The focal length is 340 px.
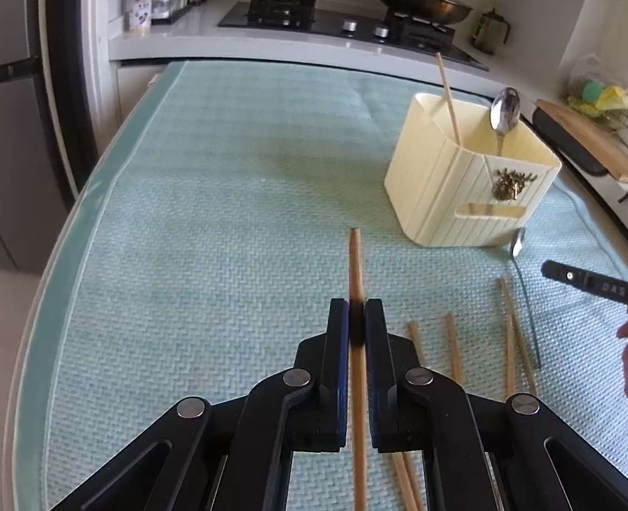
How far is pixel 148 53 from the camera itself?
598mm

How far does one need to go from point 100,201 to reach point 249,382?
0.26m

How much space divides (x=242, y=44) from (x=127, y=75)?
288 millimetres

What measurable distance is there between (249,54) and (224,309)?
23.45 inches

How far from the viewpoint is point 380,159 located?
18.33 inches

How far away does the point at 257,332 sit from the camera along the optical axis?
27.0cm

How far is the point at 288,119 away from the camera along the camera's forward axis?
1.644 feet

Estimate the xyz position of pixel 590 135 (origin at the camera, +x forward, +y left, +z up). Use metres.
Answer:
(0.561, -0.632, 0.264)

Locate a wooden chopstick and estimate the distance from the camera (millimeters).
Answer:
[356, 266], 138 millimeters

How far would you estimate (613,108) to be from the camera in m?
0.64

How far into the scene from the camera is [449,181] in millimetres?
293

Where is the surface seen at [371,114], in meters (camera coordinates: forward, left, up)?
(0.564, -0.100, 0.249)

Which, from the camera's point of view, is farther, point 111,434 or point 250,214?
point 250,214

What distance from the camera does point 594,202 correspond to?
0.51m

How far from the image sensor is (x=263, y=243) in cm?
33.3

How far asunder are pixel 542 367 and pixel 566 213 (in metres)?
0.33

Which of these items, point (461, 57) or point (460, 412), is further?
point (461, 57)

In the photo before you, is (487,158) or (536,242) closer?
(487,158)
